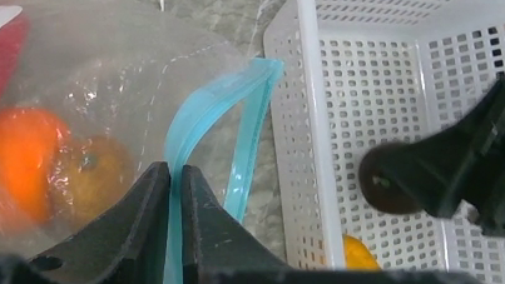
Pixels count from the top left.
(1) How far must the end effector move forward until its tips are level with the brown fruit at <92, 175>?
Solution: 6.1 centimeters
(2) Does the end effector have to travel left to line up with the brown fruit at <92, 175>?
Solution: yes
